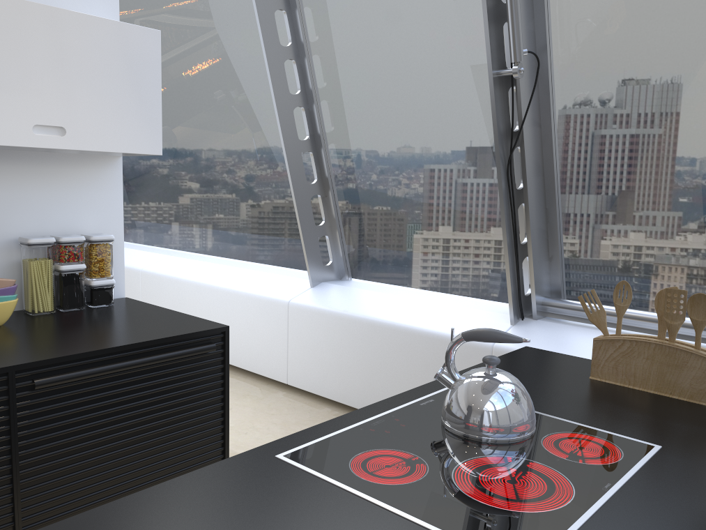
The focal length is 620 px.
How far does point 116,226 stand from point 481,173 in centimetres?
192

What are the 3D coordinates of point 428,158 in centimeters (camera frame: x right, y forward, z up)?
(44, 363, 62)

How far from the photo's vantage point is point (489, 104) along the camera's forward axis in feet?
10.7

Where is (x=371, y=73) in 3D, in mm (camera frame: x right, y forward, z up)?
(108, 3683, 1140)

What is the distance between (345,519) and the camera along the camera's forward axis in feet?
3.41

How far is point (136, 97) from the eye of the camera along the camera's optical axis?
2535 millimetres

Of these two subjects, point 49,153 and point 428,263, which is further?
point 428,263

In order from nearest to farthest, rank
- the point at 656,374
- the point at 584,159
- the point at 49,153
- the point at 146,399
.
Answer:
1. the point at 656,374
2. the point at 146,399
3. the point at 49,153
4. the point at 584,159

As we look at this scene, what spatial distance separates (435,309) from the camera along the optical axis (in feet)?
11.9

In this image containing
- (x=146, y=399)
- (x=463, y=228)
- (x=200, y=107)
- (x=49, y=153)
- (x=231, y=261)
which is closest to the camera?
(x=146, y=399)

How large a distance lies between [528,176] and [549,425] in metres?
1.80

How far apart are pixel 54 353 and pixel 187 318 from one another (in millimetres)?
630

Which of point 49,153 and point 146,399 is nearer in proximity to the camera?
point 146,399

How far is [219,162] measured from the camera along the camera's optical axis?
500cm

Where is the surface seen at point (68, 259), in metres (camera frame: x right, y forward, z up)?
(-1.19, 2.58, 0.02)

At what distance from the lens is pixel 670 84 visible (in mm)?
2653

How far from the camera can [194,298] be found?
16.1 feet

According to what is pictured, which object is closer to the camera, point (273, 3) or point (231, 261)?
point (273, 3)

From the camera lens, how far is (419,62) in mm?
3434

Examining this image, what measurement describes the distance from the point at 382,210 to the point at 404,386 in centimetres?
116

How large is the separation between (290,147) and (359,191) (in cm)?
53

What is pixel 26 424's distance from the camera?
74.3 inches

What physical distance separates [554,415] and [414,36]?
248cm
